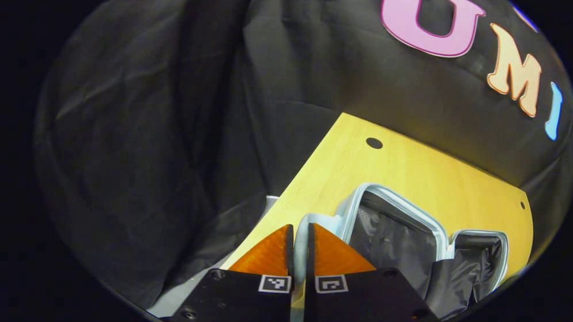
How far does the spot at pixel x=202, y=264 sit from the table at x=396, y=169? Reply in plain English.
Best guess: 79.6 cm.
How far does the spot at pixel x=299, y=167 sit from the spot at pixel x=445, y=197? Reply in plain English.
Best guess: 61.6 cm.
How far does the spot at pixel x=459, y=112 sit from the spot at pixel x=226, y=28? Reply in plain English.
Best guess: 76.7 cm.
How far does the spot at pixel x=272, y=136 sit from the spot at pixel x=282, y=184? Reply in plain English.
Best guess: 31.2 cm.
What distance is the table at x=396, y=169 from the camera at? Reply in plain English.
The depth is 40.3 cm.
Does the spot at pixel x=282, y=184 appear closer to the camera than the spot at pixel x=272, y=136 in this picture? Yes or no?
no
